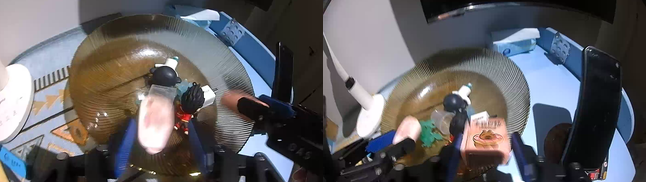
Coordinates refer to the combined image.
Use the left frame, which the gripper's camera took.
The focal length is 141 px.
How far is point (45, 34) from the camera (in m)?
0.208
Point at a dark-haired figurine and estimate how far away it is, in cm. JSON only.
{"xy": [188, 108], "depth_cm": 19.2}
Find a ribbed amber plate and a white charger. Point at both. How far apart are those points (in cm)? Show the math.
Ribbed amber plate: at (107, 59), depth ~ 21.5 cm
White charger: at (207, 96), depth ~ 21.0 cm
Difference in the image plane ~ 17.0 cm
Depth difference = 21.5 - 21.0 = 0.5 cm
Distance = sqrt(difference in the image plane**2 + depth difference**2) = sqrt(17.0**2 + 0.5**2) = 17.0 cm
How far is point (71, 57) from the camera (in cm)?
23.2
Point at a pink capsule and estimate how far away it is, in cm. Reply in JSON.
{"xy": [156, 119], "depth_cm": 15.9}
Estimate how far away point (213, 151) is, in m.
0.075
